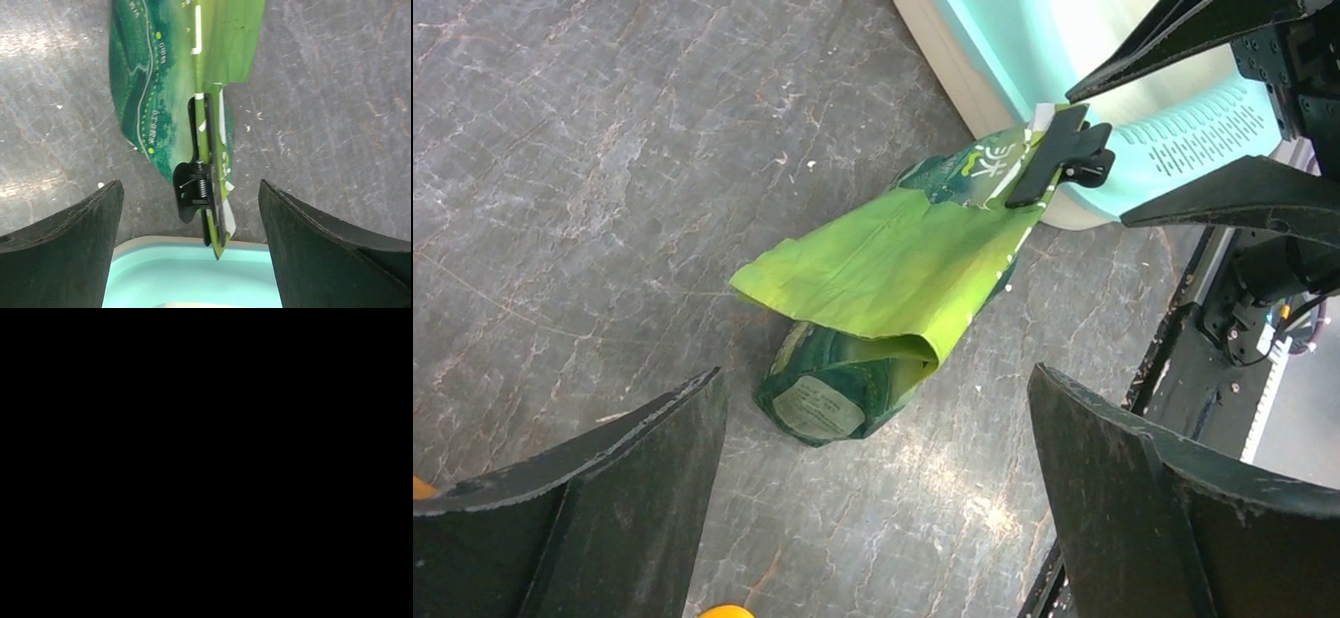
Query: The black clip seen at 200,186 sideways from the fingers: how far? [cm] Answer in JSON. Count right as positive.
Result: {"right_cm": 0.6}
